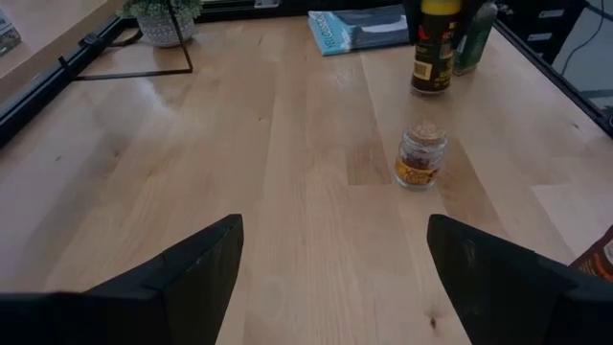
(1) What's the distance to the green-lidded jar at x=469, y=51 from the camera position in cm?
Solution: 41.6 centimetres.
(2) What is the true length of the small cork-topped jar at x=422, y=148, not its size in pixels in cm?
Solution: 6.2 centimetres.
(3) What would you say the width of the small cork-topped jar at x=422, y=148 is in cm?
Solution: 3.9 centimetres.
